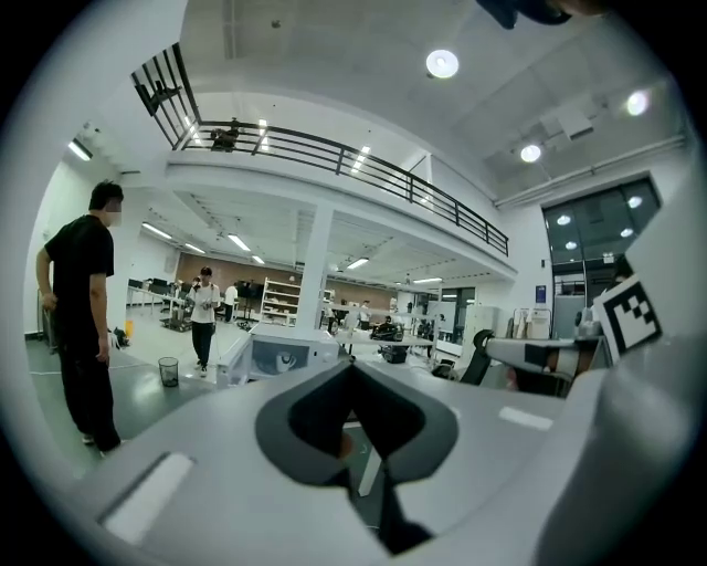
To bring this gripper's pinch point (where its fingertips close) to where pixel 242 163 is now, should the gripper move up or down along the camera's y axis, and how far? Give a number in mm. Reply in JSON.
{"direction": "up", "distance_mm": 1486}

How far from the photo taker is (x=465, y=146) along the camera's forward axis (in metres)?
3.038

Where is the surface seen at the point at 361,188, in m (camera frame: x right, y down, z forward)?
(0.141, -1.218, 1.984)

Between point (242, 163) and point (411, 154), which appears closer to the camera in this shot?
point (242, 163)

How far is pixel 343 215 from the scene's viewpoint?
81.90 inches

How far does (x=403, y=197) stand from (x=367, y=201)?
87.5 cm

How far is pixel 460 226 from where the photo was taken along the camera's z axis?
2.963m

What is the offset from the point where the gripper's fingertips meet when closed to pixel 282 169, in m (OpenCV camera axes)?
(-0.820, -1.396, 1.570)

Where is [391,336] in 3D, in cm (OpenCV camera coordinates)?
(56.9, 75.2, 224.0)

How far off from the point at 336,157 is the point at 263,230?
7.715ft

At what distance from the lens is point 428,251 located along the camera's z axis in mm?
3498

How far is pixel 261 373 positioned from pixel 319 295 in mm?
1217

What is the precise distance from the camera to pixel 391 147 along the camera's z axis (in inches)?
148.53

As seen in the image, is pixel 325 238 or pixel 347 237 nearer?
pixel 325 238

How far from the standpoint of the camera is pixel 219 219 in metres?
3.047

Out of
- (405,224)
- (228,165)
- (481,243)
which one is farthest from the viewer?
(481,243)

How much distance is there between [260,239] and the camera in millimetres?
4195

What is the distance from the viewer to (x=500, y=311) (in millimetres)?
3869

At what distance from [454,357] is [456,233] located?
4.234 metres

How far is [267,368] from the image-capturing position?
0.754 meters

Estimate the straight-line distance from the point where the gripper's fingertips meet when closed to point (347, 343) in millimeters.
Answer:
1987

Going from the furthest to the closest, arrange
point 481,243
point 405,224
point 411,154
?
point 411,154
point 481,243
point 405,224

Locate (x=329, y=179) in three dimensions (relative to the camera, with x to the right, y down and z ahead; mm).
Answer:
(-259, -1269, 1855)

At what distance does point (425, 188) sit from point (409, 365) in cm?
322.1

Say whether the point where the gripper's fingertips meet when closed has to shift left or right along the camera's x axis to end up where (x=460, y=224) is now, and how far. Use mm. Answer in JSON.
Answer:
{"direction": "right", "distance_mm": 2223}

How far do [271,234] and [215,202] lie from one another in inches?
61.34

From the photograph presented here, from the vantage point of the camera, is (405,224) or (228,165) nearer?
(228,165)
